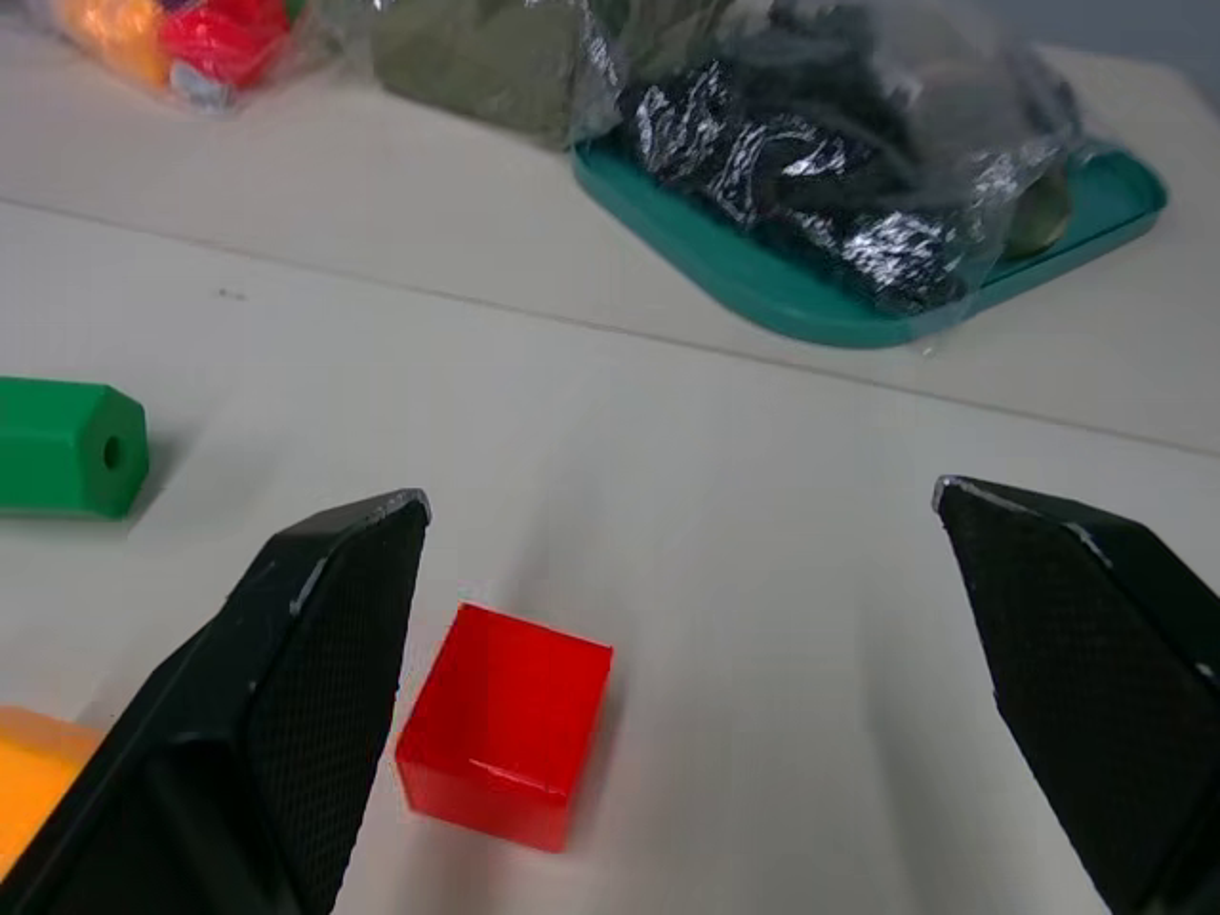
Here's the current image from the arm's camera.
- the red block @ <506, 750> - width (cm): 2.9
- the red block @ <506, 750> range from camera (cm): 11.7
